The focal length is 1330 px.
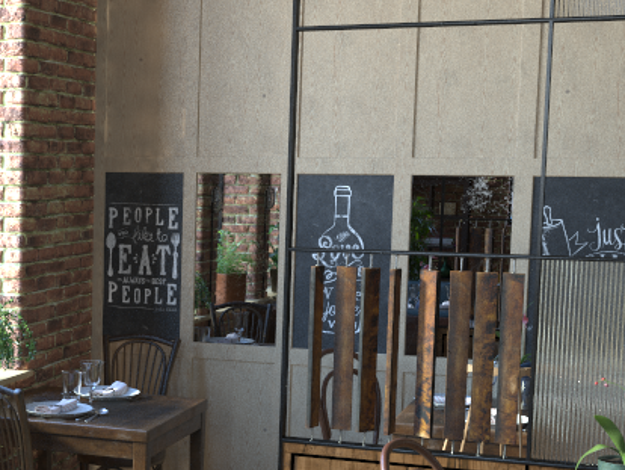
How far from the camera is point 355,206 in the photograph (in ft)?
19.4

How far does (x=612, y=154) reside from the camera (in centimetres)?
568

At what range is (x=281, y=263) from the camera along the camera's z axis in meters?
5.98

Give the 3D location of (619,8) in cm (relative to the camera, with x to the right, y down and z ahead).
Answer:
(82, -62, 397)

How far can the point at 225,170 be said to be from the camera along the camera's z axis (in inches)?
237

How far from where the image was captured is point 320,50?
5912mm

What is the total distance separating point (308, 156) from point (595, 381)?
222 cm

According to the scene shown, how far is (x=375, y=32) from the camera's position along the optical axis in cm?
586

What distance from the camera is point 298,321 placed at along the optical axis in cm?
598

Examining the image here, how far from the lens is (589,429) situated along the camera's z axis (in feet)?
13.2

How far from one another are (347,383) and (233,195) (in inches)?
79.7

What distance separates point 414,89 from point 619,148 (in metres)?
0.84

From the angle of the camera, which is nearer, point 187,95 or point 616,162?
point 616,162

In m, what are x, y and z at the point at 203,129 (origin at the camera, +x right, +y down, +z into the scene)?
(-0.49, -0.48, 6.04)

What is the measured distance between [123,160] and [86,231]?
0.37 m

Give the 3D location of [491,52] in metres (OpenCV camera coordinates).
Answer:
(0.70, -0.74, 5.77)

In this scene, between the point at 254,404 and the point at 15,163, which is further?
the point at 254,404

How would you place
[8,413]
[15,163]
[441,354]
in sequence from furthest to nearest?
[441,354] > [15,163] > [8,413]

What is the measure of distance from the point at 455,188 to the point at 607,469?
2159 mm

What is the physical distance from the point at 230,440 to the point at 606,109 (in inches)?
82.6

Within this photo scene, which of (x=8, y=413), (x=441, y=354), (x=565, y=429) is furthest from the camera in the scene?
(x=441, y=354)

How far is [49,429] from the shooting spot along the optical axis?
190 inches

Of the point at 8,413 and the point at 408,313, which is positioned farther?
the point at 408,313
